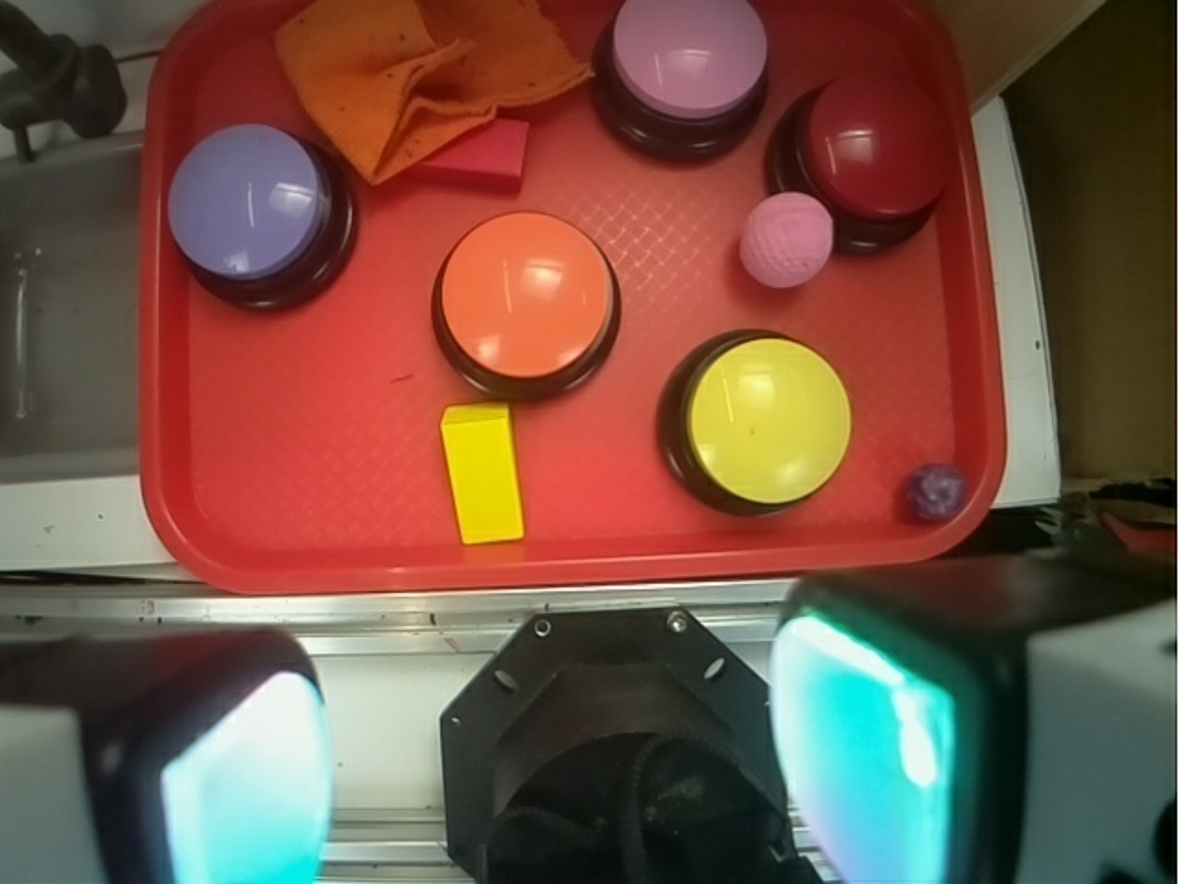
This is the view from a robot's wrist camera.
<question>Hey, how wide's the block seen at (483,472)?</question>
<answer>I'd say 3.0cm.</answer>
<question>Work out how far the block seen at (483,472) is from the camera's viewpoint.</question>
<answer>I'd say 27.2cm.</answer>
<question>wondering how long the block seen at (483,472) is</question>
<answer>I'd say 6.3cm.</answer>
